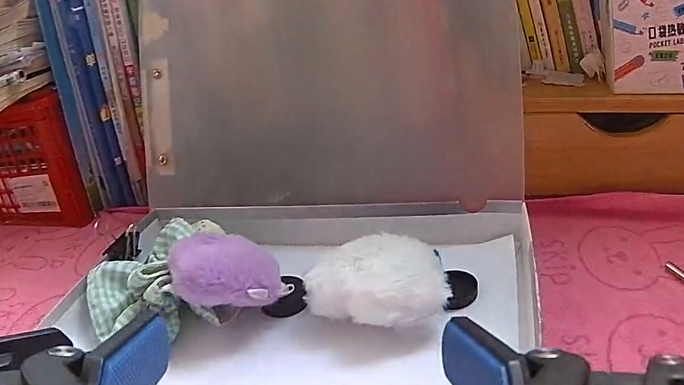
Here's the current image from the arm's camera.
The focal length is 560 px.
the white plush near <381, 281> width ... 8 centimeters.
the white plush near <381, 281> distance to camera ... 31 centimeters.
